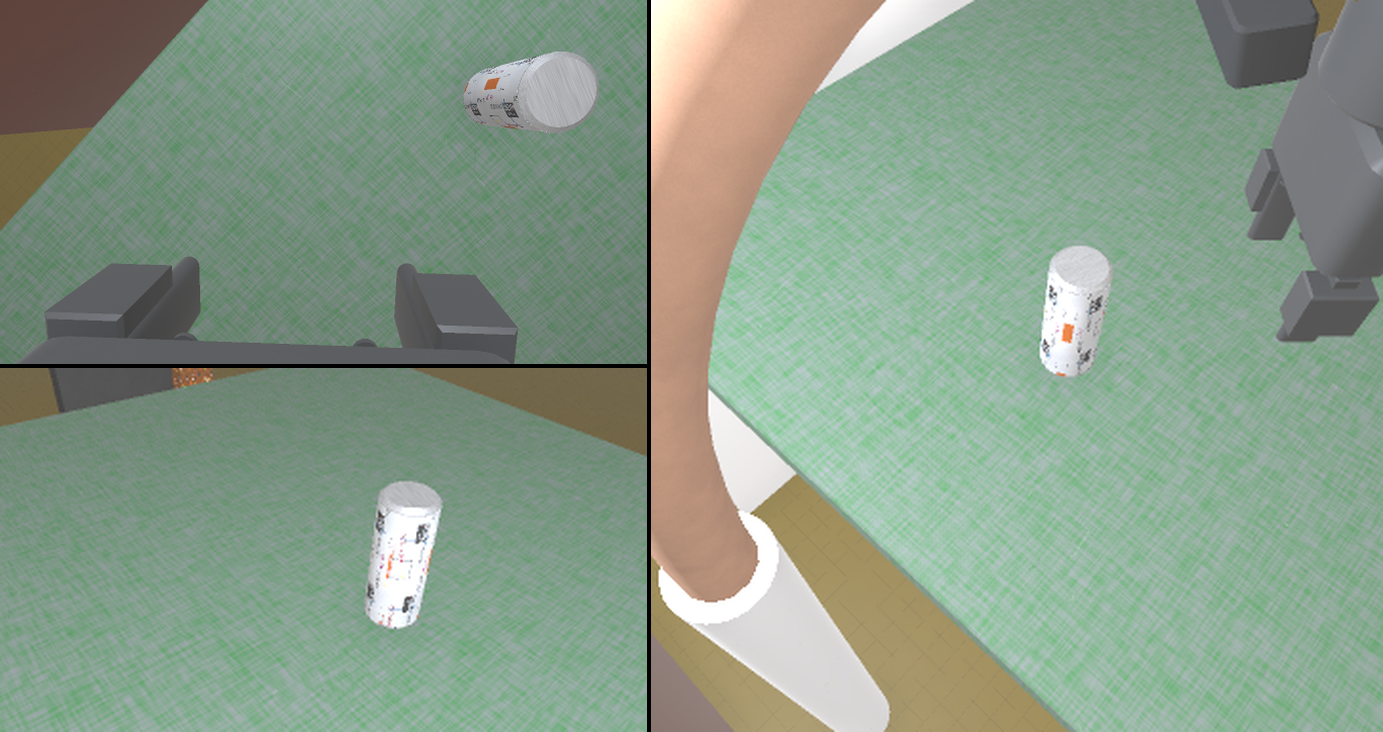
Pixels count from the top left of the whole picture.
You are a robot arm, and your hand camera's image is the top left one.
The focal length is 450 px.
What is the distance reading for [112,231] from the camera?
453mm

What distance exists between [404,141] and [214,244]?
217 mm

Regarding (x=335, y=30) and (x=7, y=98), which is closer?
(x=335, y=30)

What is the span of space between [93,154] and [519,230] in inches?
16.93

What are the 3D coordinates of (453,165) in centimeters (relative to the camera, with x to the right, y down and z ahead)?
(12.7, -1.5, 43.4)

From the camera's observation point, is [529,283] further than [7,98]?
No

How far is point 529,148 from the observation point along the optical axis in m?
0.429

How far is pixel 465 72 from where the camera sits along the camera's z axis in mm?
419

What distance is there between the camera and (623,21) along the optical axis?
40.9 cm

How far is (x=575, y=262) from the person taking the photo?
0.447 m

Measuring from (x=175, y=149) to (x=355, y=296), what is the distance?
234 millimetres

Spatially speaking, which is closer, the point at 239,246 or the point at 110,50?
the point at 239,246

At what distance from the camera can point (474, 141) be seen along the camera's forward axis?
0.430 m

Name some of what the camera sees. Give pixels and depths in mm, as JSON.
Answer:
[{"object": "can", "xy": [534, 93], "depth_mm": 291}]

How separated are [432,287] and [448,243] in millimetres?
356

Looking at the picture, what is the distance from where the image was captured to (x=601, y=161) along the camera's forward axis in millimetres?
430

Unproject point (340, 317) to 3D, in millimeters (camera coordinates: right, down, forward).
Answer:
(17, 140, 462)

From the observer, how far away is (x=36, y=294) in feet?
1.528
